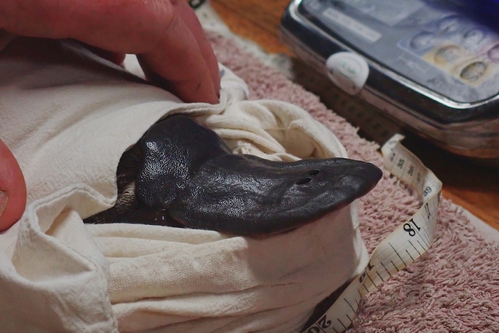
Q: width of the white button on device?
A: 2.0 centimeters
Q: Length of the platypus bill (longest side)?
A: 7.6 centimeters
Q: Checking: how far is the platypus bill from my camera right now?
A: 22.5 centimeters
